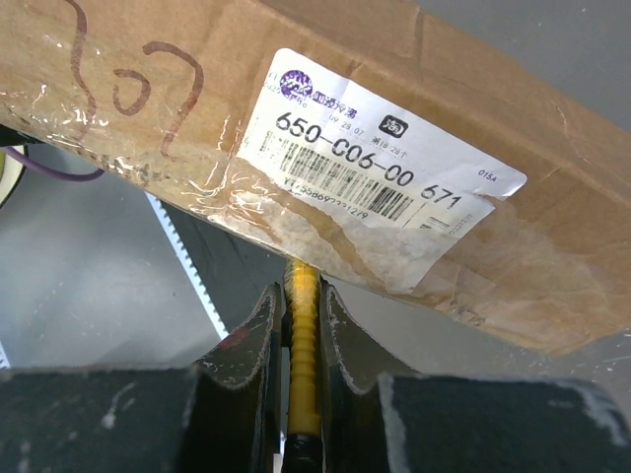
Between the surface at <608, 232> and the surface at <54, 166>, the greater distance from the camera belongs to the surface at <54, 166>.
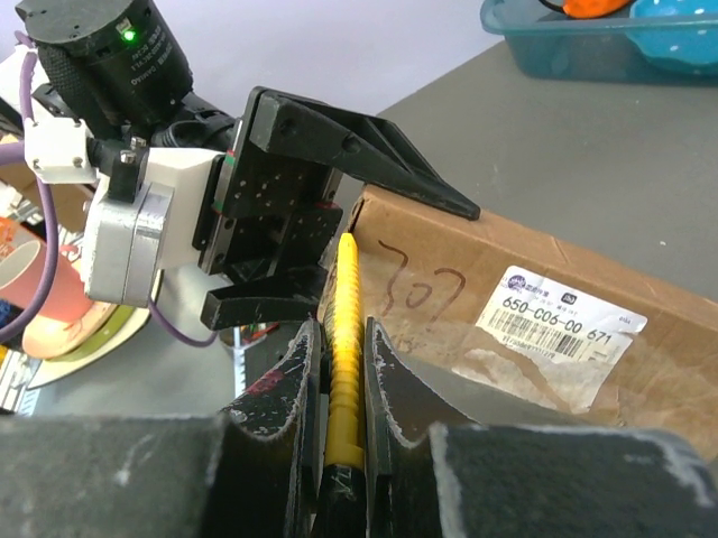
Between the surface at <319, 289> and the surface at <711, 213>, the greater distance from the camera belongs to the surface at <711, 213>.
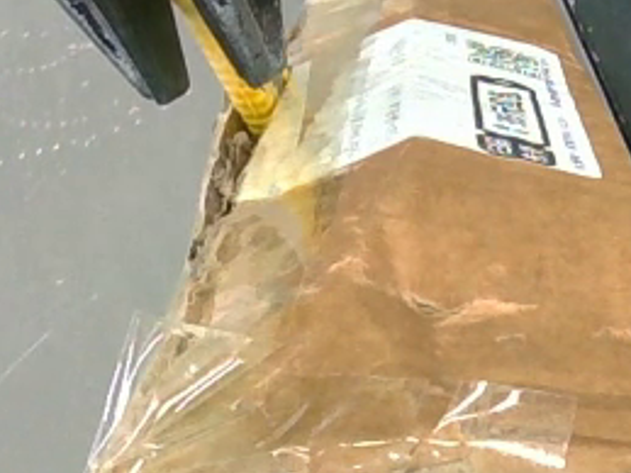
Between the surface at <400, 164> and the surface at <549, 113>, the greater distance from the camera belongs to the surface at <549, 113>.
